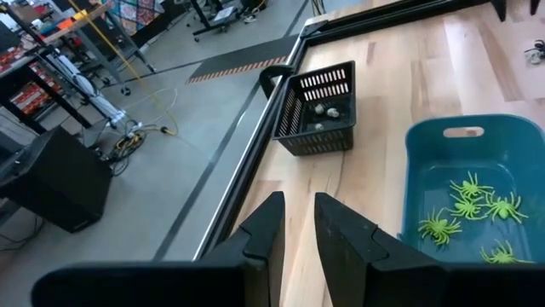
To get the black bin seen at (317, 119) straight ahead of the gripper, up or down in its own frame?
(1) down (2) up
(1) down

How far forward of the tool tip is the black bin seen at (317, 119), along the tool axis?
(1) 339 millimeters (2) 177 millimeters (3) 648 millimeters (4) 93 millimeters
(1) 339 millimeters

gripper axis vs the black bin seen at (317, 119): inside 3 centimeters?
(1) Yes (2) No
(2) No

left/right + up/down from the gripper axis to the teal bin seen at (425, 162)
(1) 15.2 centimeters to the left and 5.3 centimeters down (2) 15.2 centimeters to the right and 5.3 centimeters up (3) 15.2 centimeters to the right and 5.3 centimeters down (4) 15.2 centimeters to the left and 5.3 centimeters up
(3) 15.2 centimeters to the right and 5.3 centimeters down

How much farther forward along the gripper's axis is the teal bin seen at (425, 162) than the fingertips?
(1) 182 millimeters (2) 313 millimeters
(1) 182 millimeters

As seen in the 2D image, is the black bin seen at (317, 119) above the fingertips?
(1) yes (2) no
(1) yes

